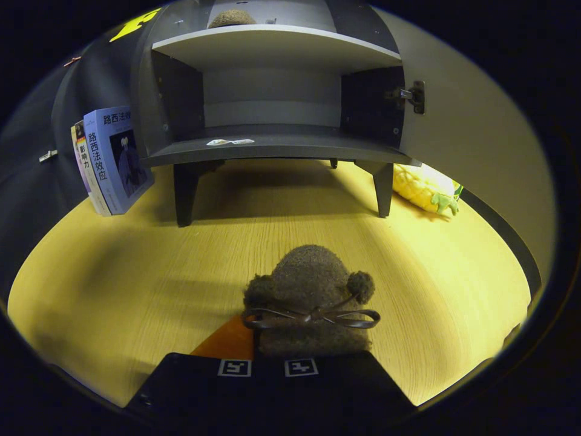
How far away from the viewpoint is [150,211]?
1.008 ft

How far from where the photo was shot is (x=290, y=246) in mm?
253

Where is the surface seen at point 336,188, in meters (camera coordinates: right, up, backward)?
(0.099, 0.071, -0.410)

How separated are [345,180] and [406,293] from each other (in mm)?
331

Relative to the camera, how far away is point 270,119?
40.7 centimetres

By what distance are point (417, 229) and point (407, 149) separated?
0.16 meters

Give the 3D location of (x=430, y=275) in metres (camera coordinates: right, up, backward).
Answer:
(0.197, -0.087, -0.215)

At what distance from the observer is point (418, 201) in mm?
355

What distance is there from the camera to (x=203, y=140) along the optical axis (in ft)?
0.78

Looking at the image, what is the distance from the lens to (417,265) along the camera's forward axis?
0.758 ft

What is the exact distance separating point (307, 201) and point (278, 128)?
0.17m

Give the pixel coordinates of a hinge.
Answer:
[414,97]

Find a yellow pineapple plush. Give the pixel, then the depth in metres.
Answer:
(426, 189), 0.327 metres

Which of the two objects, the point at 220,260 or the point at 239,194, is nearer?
the point at 220,260

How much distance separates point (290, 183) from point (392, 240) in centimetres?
24.2

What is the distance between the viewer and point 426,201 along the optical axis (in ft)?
1.11

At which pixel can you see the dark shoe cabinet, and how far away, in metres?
(272, 148), 0.204 metres

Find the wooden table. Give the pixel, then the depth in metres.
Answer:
(120,284), 0.163 metres

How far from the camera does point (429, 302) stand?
17.7cm

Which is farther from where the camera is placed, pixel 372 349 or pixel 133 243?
pixel 133 243

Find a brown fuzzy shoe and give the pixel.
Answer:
(309, 284)

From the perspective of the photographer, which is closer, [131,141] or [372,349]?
[372,349]
